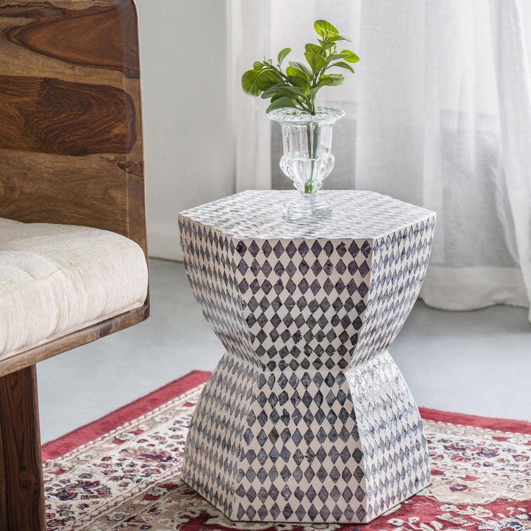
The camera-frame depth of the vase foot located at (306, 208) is 1.94 m.
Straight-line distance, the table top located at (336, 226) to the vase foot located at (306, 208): 0.09 m.
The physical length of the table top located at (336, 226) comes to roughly 0.39 m.
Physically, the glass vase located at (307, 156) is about 0.17 m in length.
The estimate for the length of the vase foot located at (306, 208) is 0.07 m.
